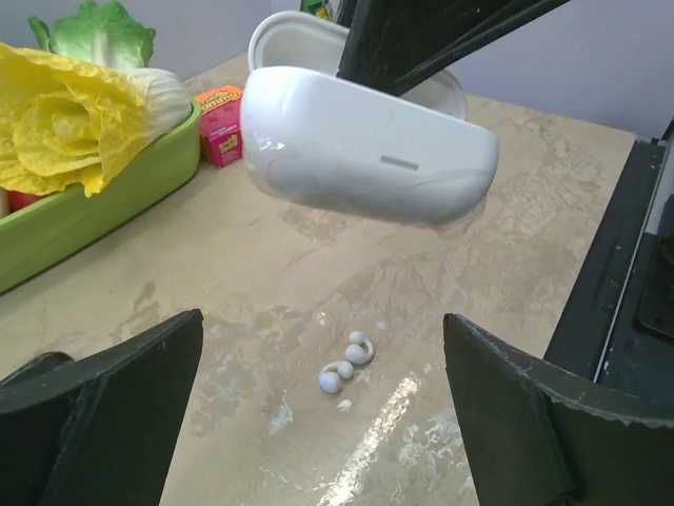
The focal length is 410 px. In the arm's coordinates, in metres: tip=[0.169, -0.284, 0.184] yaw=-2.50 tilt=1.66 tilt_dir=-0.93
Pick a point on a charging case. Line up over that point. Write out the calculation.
Charging case: pixel (335, 144)
Spot straight below the gripper: (321, 324)
Offset right in the picture ≈ 0.012 m
Offset up in the picture ≈ -0.014 m, after correcting for the viewing angle (in raw pixels, the point is above the landing spot)
Picture right, in the arm's axes = (cos(yaw), sin(yaw)) = (cos(-2.50), sin(-2.50)) = (-0.801, -0.598)
Picture up, in the arm's axes = (-sin(yaw), cos(yaw)) = (0.598, -0.801)
Move = offset right * picture right + offset up * picture up = 0.012 * (-0.801, -0.598) + (-0.014) * (0.598, -0.801) = (-0.018, 0.004) m
Target = tip + move = (0.169, -0.284) + (-0.018, 0.004) = (0.151, -0.280) m
Length of the move = sqrt((-0.018)^2 + 0.004^2) = 0.018 m
Lined up to begin with (within 0.02 m)? 0.018 < 0.02, so yes
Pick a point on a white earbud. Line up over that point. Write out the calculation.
White earbud: pixel (329, 378)
Spot straight below the gripper: (321, 324)
Offset right in the picture ≈ -0.012 m
Offset up in the picture ≈ 0.069 m, after correcting for the viewing angle (in raw pixels, the point is below the landing spot)
Picture right, in the arm's axes = (cos(yaw), sin(yaw)) = (cos(-2.50), sin(-2.50)) = (-0.801, -0.598)
Picture up, in the arm's axes = (-sin(yaw), cos(yaw)) = (0.598, -0.801)
Move = offset right * picture right + offset up * picture up = -0.012 * (-0.801, -0.598) + 0.069 * (0.598, -0.801) = (0.051, -0.048) m
Target = tip + move = (0.169, -0.284) + (0.051, -0.048) = (0.220, -0.332) m
Length of the move = sqrt(0.051^2 + (-0.048)^2) = 0.070 m
Lined up to begin with (within 0.02 m)? 0.070 >= 0.02, so no
